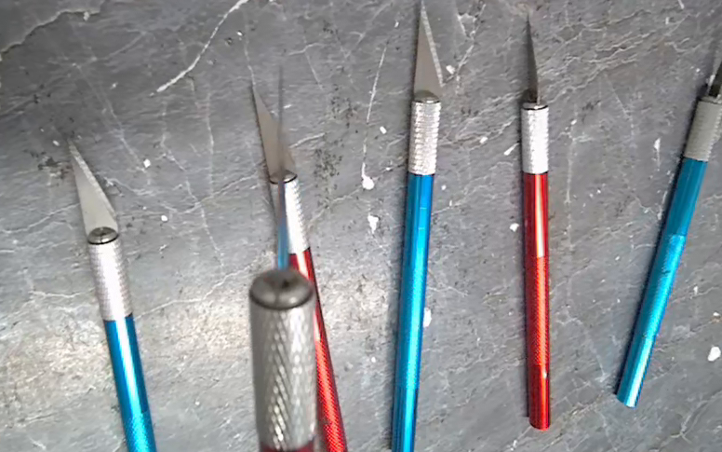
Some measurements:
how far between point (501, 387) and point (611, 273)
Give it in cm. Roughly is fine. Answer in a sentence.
My estimate is 6 cm.

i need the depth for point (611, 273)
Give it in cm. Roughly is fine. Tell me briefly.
25 cm or so.

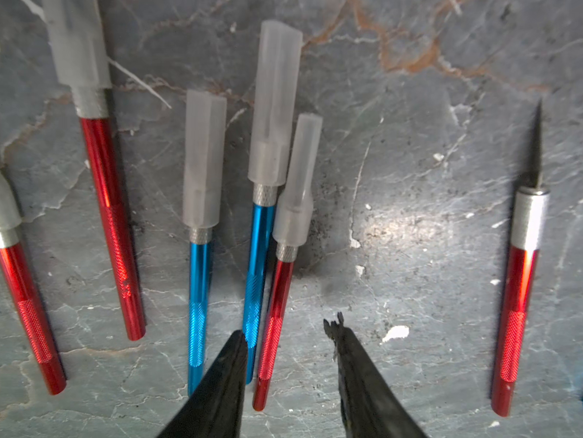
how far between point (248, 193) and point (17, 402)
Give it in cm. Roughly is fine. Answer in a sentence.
My estimate is 20 cm.

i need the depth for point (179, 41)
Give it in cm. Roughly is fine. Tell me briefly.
7 cm or so.

